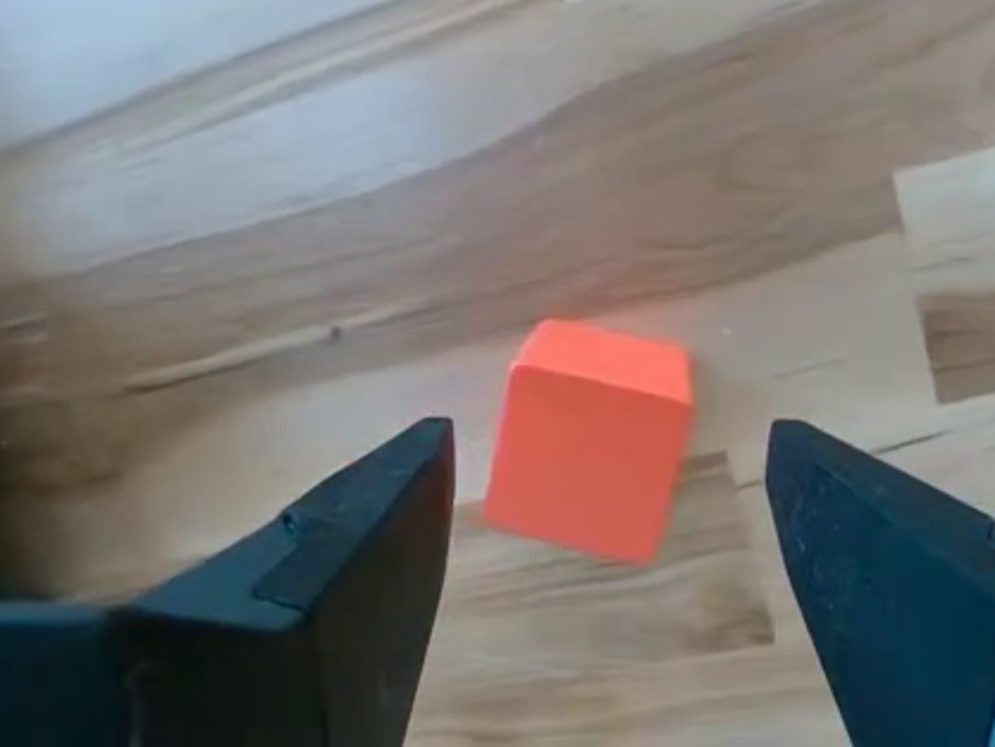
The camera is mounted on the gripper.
Input: Work out how far the small red-orange wooden cube is from the camera's viewpoint.
Output: roughly 124 mm
Input: What lateral correction lines the TCP up with the small red-orange wooden cube?
Output: left: 4 mm
